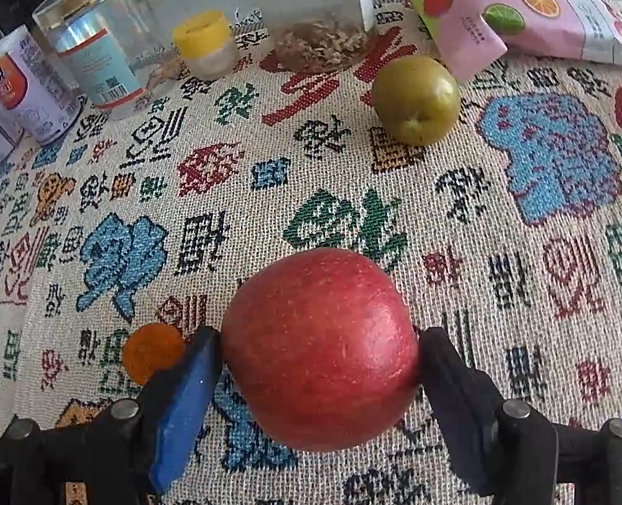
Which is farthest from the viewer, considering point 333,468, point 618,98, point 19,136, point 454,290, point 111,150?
point 19,136

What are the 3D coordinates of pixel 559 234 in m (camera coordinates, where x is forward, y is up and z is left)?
(0.157, 0.008, -0.120)

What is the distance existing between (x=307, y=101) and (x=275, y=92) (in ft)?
0.093

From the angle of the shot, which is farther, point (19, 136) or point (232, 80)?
point (19, 136)

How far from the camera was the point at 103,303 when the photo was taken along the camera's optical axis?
20.0 centimetres

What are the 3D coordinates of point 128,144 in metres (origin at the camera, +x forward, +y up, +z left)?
(0.268, 0.084, 0.144)

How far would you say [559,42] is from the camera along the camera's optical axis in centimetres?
18.8

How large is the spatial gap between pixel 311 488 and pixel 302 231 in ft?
0.400

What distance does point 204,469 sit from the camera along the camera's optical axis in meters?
0.147

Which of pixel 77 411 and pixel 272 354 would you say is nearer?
pixel 272 354

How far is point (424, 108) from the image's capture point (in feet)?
0.568

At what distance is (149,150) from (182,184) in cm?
5.6

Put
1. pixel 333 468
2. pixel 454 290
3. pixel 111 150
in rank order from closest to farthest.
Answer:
pixel 333 468 < pixel 454 290 < pixel 111 150

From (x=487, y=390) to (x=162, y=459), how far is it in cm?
7.1

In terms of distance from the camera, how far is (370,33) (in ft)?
0.789

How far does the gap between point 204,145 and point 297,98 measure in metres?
0.071

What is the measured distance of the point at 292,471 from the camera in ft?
0.458

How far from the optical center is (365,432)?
98 mm

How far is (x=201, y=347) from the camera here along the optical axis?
0.099 metres

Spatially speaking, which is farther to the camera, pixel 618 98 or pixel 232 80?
pixel 232 80

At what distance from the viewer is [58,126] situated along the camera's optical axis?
0.990ft

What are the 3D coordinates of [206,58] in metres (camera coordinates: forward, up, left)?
(0.264, 0.151, 0.083)

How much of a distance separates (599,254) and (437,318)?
90 mm
